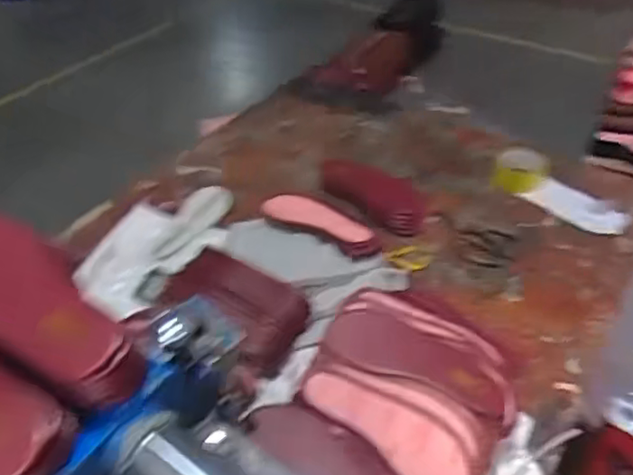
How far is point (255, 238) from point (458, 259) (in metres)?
0.36

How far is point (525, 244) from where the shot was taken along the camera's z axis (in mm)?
1094

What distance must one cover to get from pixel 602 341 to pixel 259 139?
895mm

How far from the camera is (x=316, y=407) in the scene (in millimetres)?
756

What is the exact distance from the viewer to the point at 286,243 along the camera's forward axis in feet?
3.60

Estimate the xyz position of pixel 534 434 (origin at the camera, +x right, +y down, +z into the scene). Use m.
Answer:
(0.281, 0.254, 0.801)

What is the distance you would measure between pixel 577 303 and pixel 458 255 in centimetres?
20.8

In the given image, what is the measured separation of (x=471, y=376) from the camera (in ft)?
2.45

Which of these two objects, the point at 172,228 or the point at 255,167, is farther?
the point at 255,167

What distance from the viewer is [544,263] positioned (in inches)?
41.52

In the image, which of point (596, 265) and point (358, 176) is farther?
point (358, 176)

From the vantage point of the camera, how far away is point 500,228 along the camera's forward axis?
1.14 metres

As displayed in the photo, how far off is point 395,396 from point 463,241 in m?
0.45

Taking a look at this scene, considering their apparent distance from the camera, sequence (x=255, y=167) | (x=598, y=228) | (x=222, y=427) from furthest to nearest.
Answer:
(x=255, y=167) > (x=598, y=228) > (x=222, y=427)

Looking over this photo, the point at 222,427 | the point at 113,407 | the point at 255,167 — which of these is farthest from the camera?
the point at 255,167

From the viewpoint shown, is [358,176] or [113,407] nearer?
[113,407]

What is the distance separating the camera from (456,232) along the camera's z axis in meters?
1.14

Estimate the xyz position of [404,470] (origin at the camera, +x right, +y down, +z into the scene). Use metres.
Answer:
(0.100, 0.267, 0.711)

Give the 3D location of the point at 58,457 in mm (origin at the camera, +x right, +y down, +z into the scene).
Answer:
(-186, 158, 449)

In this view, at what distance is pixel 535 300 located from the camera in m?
1.00

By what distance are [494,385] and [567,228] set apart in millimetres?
514

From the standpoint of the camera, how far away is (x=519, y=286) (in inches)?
39.93

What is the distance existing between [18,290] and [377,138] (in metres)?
1.01
